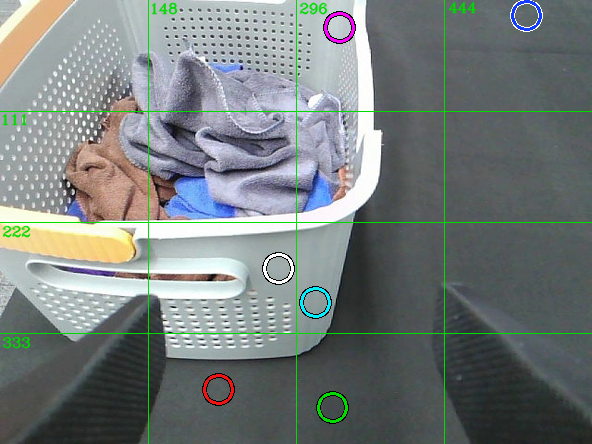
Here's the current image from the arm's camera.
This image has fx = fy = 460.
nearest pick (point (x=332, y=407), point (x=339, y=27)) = point (x=332, y=407)
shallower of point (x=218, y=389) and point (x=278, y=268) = point (x=278, y=268)
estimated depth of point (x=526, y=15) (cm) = 75.5
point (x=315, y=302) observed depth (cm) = 30.4
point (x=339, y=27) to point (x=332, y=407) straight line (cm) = 36.5
